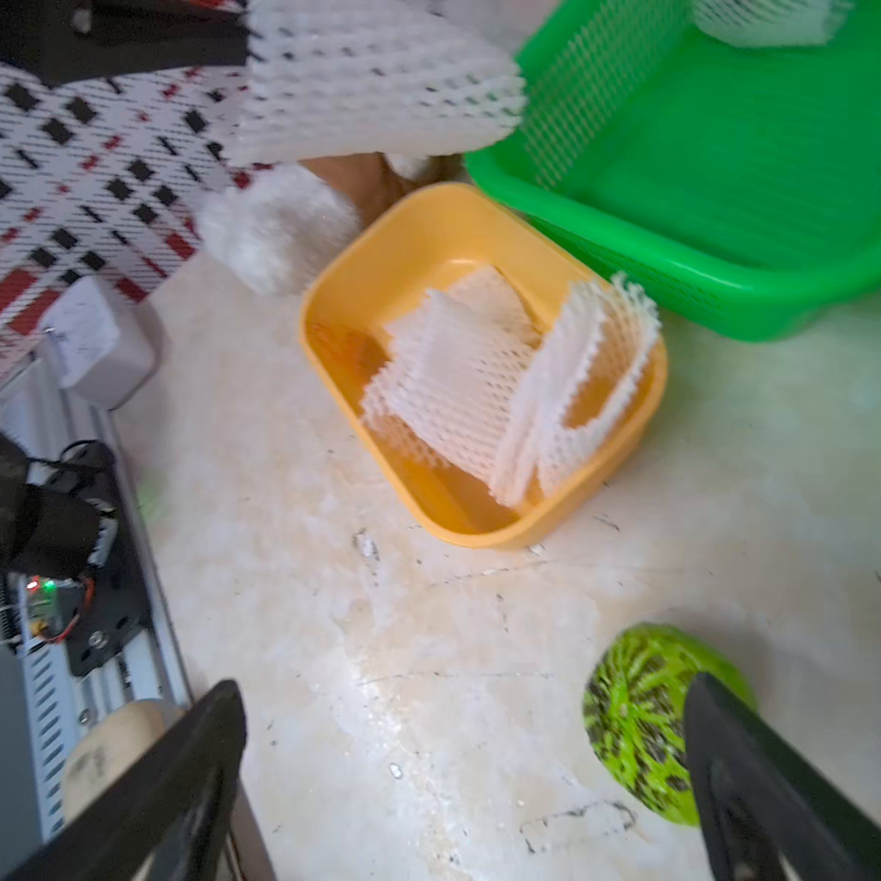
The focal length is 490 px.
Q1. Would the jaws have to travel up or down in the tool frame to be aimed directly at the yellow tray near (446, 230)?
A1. up

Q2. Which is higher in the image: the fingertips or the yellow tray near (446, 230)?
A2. the yellow tray near (446, 230)

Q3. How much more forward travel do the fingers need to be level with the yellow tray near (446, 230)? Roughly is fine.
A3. about 35 cm

